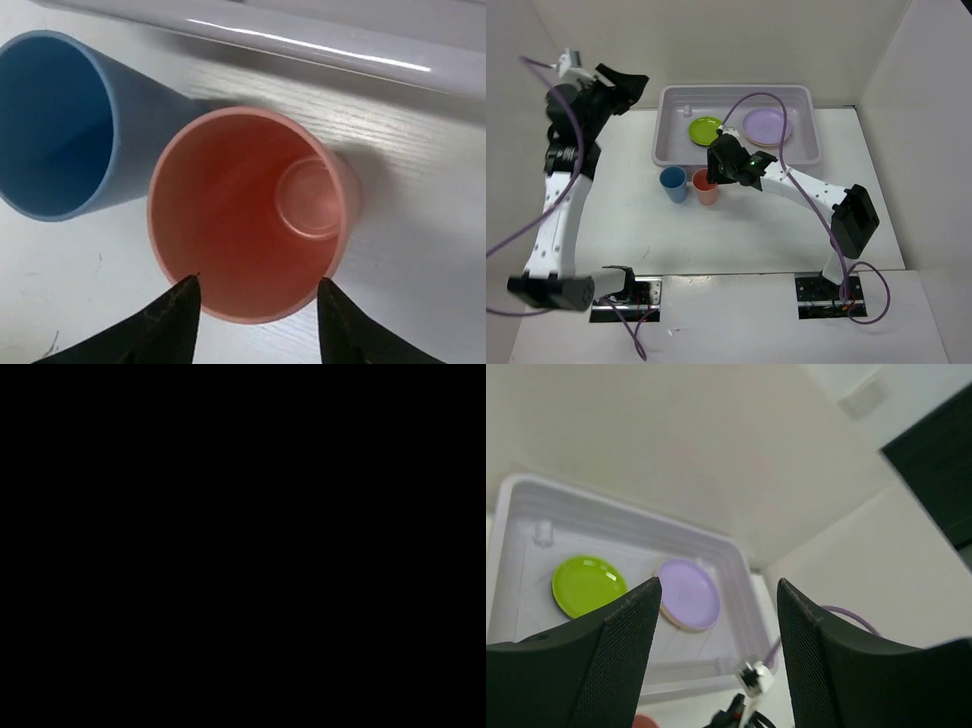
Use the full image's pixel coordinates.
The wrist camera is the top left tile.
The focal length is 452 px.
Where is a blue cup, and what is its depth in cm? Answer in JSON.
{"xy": [45, 118], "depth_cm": 24.3}
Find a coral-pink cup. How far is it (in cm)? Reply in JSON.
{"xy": [242, 217], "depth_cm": 25.4}
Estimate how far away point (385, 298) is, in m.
0.289
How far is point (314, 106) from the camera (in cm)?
28.8
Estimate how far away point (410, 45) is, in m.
0.161
